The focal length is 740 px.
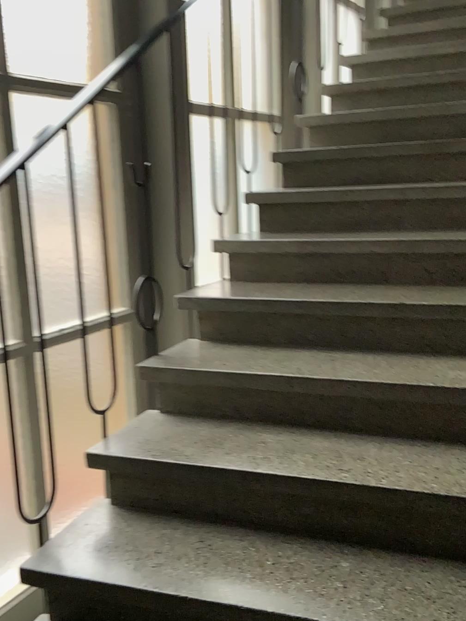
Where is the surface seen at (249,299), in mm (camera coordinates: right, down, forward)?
(53, -35, 2431)

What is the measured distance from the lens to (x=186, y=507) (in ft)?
6.22

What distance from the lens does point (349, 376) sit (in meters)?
2.05

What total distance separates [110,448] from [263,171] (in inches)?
71.3

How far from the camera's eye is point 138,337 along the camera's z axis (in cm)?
301

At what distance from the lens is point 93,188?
2.55 metres

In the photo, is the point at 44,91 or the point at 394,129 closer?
the point at 44,91

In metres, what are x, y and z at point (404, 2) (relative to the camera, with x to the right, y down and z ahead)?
(1.08, -1.94, 4.69)

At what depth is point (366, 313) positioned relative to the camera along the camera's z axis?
228cm

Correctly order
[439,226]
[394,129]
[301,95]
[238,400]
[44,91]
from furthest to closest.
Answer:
1. [301,95]
2. [394,129]
3. [439,226]
4. [44,91]
5. [238,400]

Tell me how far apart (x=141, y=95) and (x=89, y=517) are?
1.68 metres

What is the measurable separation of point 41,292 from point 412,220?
141 centimetres

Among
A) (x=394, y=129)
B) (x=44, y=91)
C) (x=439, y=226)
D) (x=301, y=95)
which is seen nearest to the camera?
(x=44, y=91)

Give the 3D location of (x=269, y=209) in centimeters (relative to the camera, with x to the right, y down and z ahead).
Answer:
(16, -43, 314)

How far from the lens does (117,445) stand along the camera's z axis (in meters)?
2.02

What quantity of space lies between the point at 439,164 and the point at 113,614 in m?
2.14

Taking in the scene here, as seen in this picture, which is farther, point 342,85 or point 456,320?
point 342,85

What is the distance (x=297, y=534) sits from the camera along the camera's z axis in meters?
1.79

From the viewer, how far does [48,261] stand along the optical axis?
2.33m

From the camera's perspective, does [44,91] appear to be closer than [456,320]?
No

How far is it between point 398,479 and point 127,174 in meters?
1.60

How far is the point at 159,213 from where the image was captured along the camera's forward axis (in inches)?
118

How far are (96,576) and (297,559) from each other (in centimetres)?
45
